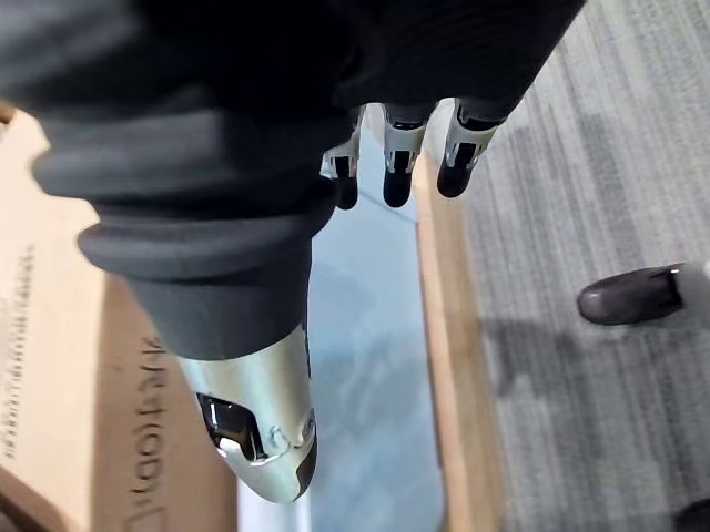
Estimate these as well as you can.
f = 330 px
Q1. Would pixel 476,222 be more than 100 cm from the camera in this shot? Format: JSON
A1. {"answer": false}

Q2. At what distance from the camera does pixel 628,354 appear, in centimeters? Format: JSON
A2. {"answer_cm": 47.3}

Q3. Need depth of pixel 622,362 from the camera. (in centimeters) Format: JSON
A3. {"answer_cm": 47.5}

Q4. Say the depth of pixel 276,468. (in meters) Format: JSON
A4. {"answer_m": 0.082}

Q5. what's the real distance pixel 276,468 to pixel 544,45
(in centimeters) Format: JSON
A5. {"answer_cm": 10.5}

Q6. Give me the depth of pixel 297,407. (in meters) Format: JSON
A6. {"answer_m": 0.078}

